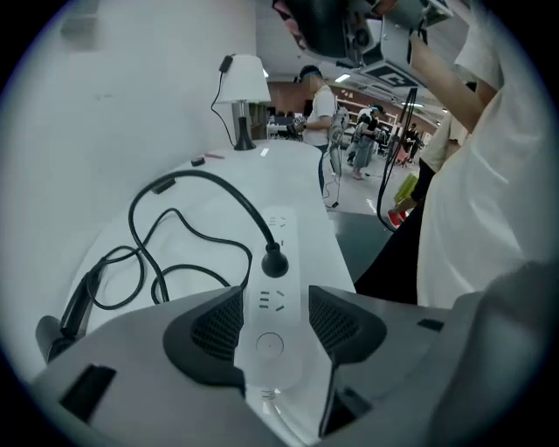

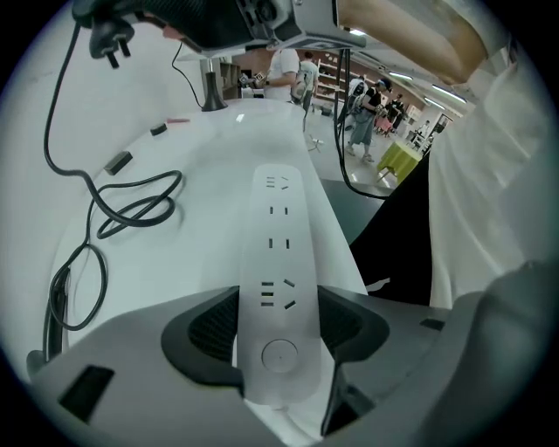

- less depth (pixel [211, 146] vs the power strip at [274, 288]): the power strip at [274, 288]
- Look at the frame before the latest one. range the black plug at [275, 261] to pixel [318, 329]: 0.069 m
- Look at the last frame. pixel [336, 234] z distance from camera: 0.143 m
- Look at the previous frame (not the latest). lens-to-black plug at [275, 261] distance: 0.125 m
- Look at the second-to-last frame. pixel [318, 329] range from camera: 0.077 m
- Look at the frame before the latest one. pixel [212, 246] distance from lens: 0.184 m
